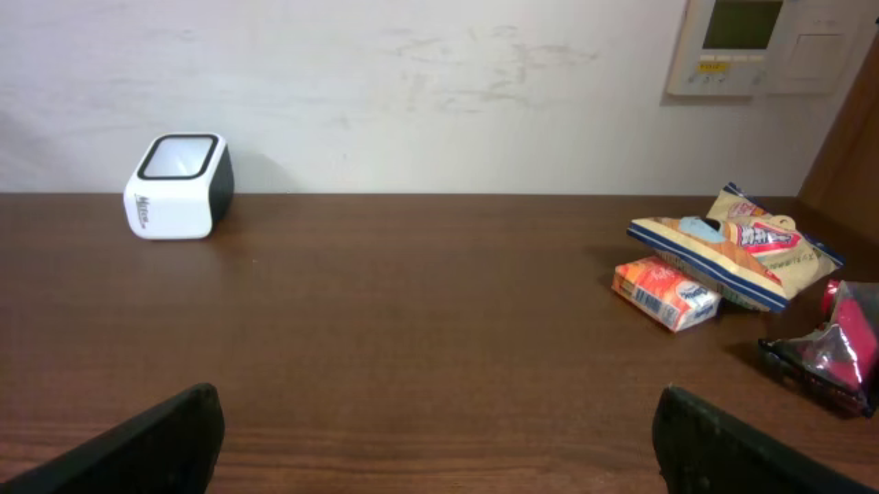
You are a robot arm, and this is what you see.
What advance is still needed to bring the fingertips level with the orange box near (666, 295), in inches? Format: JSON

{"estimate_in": 10.2}

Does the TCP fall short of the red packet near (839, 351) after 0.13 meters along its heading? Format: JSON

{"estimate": true}

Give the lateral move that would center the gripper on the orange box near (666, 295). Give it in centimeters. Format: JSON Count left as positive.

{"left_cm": -19.7}

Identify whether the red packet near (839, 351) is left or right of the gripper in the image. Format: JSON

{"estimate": "right"}

